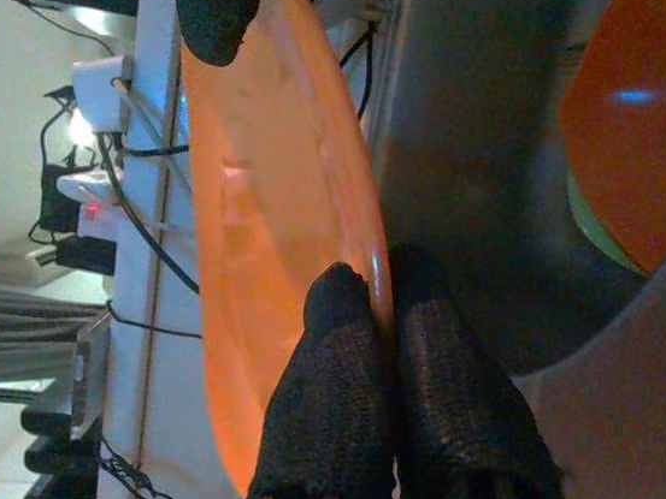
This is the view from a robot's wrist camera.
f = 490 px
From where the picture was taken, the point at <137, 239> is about 49cm away.
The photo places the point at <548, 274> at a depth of 38cm.
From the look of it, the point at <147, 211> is 49cm from the camera.
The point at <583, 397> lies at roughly 13cm from the camera.
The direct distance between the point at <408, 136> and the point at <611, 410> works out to 34cm.
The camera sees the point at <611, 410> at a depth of 12cm.
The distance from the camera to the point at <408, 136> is 43cm.
